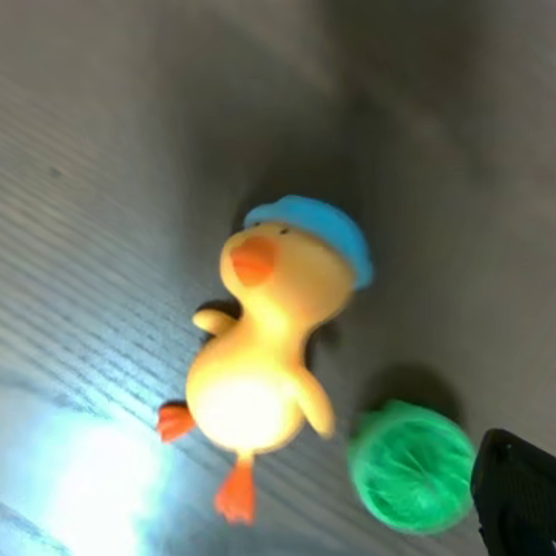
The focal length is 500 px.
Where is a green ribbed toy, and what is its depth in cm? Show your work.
Pixel: (411, 454)
Endpoints: (386, 524), (440, 415)
Apparent size = sqrt((440 - 386)^2 + (524 - 415)^2) = 122 px
Real size ≈ 5.2 cm
Distance = focal length * real size / apparent size = 500 * 5.2 / 122 = 21.3 cm
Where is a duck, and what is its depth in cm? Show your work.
Pixel: (294, 257)
Endpoints: (216, 507), (325, 203)
Apparent size = sqrt((325 - 216)^2 + (507 - 203)^2) = 323 px
Real size ≈ 12.7 cm
Distance = focal length * real size / apparent size = 500 * 12.7 / 323 = 19.7 cm
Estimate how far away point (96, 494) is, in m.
0.23
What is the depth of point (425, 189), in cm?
23.2
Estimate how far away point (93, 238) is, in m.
0.23
